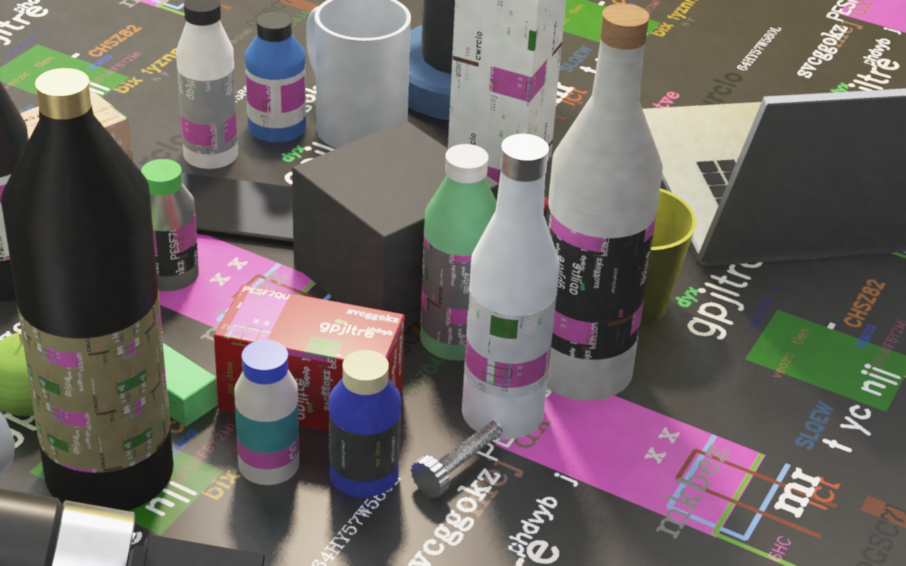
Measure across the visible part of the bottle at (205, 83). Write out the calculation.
Real size ≈ 4.7 cm
Edge pixels: (178, 85), (234, 82)
Size in the image = √((234 − 178)² + (85 − 82)²) = 56 px
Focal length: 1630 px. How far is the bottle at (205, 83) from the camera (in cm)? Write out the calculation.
Depth = focal length × real size / size in the image = 1630 × 4.7 / 56 = 136.8 cm
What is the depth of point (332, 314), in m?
1.157
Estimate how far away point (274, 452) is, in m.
1.103
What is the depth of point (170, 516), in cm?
109.4
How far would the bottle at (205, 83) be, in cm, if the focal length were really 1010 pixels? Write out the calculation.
Depth = focal length × real size / size in the image = 1010 × 4.7 / 56 = 84.8 cm
